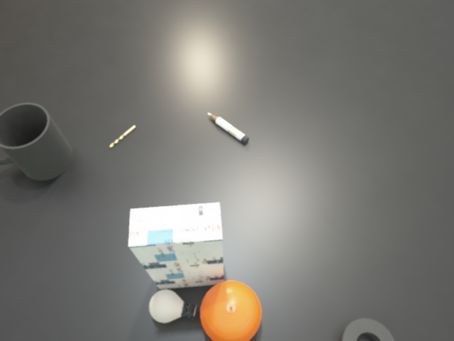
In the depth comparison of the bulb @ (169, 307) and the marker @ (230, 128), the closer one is the bulb.
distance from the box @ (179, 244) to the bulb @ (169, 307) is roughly 14.1 centimeters
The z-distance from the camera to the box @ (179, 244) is 34.3 centimeters.
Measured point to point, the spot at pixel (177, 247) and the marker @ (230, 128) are 29.7 centimeters apart.
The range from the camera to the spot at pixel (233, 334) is 41.0 centimeters.
